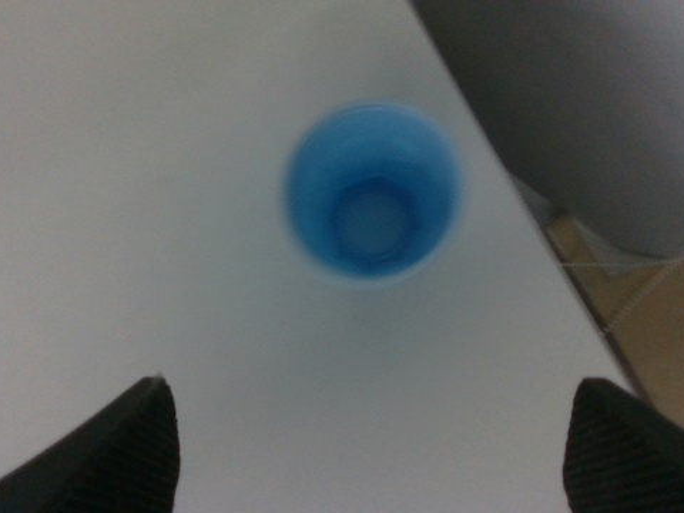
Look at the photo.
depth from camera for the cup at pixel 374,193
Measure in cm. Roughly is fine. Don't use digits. thirty-two centimetres
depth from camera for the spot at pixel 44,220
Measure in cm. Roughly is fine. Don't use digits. thirty-two centimetres
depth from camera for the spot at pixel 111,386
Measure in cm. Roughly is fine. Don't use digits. thirty-one centimetres
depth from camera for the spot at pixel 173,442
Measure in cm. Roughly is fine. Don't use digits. twelve centimetres
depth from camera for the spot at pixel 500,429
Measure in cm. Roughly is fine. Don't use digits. thirty centimetres
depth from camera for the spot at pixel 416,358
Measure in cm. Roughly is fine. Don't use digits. thirty-one centimetres
